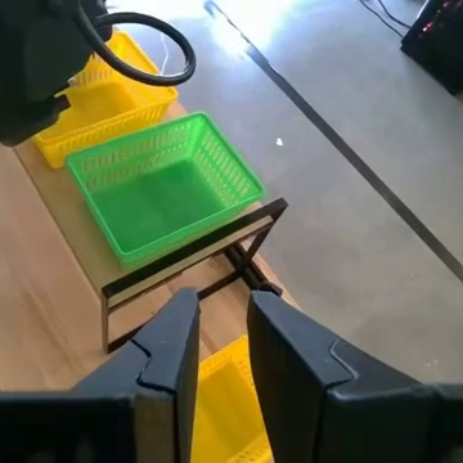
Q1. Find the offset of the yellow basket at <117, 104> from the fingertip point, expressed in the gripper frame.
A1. 9.4 centimeters to the left, then 2.3 centimeters up, then 42.3 centimeters forward

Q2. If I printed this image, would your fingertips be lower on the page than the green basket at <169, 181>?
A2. yes

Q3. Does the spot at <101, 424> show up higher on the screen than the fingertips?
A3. no

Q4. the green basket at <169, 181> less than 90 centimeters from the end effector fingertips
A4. yes

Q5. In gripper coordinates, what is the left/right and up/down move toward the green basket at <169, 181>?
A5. 3.0 centimeters to the left, then 5.1 centimeters down

